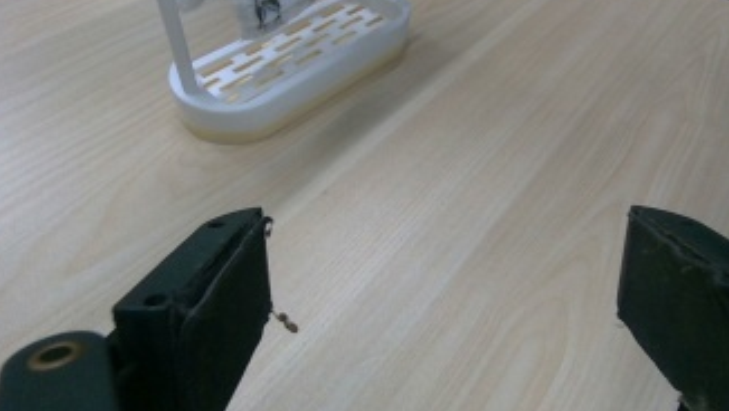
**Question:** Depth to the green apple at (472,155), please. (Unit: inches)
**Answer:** no green apple in this image

**Question:** Estimate how far from the lens the spot at (701,70) is. (Unit: inches)
**Answer:** 13.4 inches

